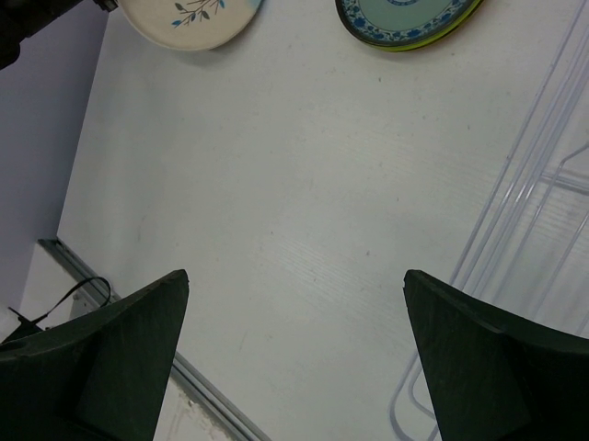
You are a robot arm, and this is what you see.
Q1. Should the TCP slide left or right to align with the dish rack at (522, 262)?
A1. right

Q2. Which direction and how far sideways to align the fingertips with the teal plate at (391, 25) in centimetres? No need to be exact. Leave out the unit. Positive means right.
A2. +10

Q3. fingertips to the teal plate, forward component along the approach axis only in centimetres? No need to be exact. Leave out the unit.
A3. 30

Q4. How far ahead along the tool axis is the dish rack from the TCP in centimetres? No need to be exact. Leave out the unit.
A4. 10

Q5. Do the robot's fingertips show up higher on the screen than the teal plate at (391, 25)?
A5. no

